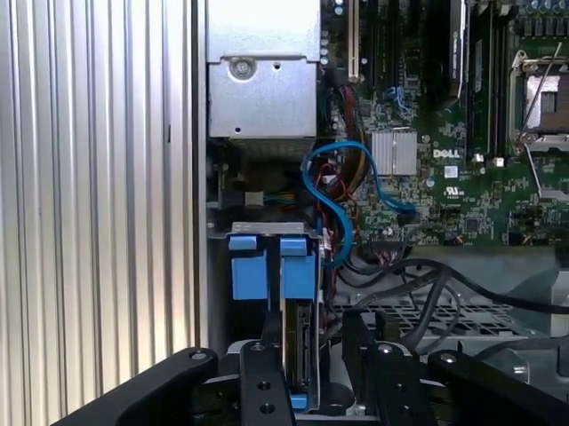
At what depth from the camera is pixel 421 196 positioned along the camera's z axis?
0.351 meters

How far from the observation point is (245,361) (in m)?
0.101

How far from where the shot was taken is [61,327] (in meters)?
0.374

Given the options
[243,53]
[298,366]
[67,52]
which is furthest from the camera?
[67,52]

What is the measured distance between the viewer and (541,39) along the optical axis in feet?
1.125

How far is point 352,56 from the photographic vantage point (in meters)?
0.331

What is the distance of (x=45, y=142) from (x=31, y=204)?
0.221 feet

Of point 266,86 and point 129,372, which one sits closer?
point 266,86

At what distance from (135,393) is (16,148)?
0.392 meters

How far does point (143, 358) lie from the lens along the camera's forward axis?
375 mm

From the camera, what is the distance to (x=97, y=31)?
0.364m

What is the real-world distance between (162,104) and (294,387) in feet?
0.989

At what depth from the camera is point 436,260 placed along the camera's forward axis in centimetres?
36.6

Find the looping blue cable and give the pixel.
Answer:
(333, 204)

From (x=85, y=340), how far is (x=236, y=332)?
0.184 metres

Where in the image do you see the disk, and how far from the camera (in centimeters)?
[301, 341], 22.5 centimeters

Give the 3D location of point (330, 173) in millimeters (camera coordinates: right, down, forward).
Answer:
(41, -39, 313)

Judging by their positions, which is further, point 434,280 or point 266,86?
point 434,280

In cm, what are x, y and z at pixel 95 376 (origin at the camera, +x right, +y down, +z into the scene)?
(-20.3, 17.1, 37.5)
